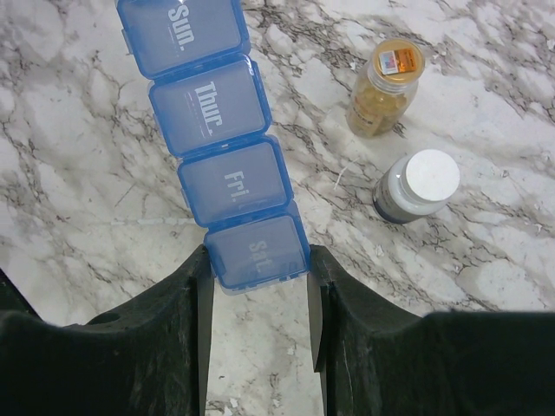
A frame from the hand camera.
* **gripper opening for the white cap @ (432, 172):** 1.5 inches
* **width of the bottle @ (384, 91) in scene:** 1.9 inches
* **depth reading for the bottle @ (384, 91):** 10.2 inches
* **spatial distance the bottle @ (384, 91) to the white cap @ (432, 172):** 2.8 inches
